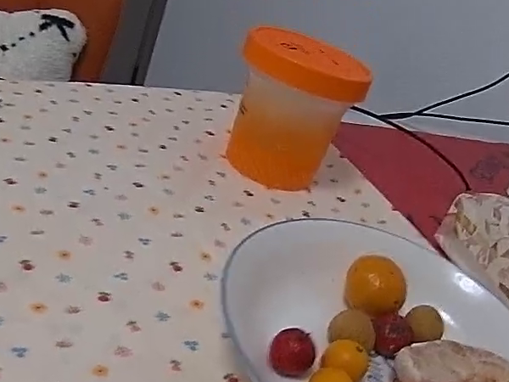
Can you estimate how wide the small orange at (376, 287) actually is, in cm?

3.7 cm.

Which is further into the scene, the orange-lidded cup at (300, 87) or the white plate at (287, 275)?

The orange-lidded cup.

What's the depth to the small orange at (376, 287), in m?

0.357 m.

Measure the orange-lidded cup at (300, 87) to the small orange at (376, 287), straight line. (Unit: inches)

6.4 in.

